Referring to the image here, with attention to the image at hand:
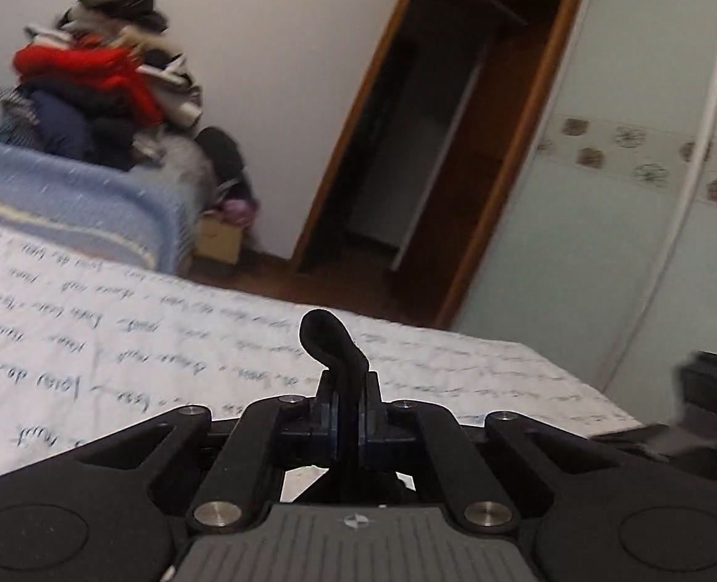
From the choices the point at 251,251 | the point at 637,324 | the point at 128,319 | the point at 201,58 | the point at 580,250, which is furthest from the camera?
the point at 251,251

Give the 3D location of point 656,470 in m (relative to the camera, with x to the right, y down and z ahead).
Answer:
(0.053, 0.032, 0.065)

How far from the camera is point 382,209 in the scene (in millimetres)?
3972

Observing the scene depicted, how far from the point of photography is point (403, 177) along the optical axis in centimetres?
383.9

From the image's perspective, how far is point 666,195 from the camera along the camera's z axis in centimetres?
106.4

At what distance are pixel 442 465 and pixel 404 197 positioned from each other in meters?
3.93

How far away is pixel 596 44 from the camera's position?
4.561ft

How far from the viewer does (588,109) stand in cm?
140.3

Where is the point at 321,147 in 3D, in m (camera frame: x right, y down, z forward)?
(-0.212, -0.815, 2.559)

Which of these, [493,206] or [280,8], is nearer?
[493,206]

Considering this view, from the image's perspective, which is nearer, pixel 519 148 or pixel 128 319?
pixel 128 319

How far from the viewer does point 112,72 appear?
142.3 cm

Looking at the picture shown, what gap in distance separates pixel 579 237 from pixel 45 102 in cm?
193.2

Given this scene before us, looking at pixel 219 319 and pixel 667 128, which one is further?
pixel 667 128

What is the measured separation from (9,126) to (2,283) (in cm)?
145.8

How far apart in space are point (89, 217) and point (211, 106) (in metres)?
1.68

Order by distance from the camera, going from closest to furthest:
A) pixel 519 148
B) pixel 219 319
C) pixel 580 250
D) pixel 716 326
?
1. pixel 219 319
2. pixel 716 326
3. pixel 580 250
4. pixel 519 148

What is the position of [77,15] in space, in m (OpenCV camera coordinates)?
(-1.264, -1.225, 1.525)

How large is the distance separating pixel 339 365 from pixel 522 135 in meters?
1.78

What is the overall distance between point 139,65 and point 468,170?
1868mm

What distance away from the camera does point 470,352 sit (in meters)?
0.78

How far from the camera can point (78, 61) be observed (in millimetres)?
1321

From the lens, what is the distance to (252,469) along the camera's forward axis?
0.07 m
